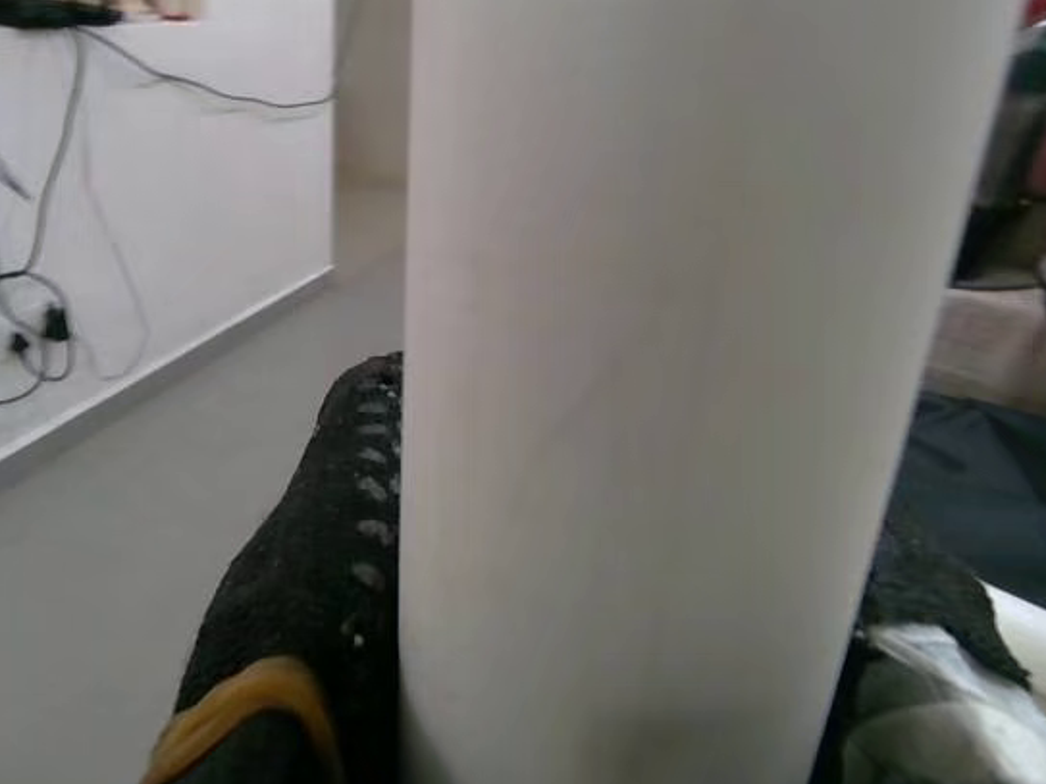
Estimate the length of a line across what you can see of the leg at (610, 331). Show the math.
Physical size: about 4.2 cm
Endpoints: (404, 326), (928, 339)
Size in the image = sqrt((928 - 404)^2 + (339 - 326)^2) = 524 px
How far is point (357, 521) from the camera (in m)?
0.065
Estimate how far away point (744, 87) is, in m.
0.052
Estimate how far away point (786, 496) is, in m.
0.060
